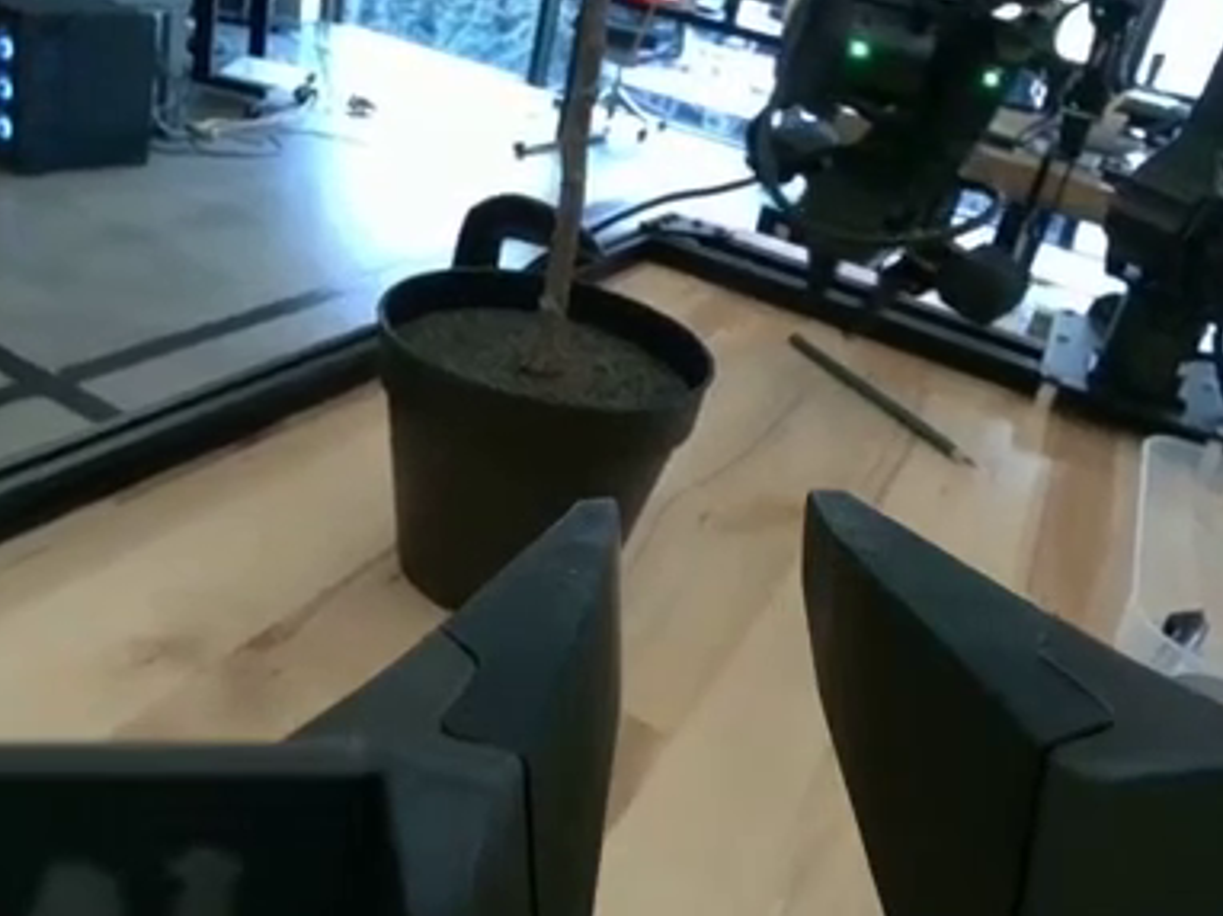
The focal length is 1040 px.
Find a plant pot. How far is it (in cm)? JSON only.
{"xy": [507, 456], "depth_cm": 33.1}
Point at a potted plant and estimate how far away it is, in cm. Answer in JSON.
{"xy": [577, 360], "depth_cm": 39.3}
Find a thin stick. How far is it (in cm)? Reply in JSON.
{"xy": [862, 385], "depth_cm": 65.9}
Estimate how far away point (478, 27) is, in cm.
493.7
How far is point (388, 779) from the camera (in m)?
0.035
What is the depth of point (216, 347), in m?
2.398
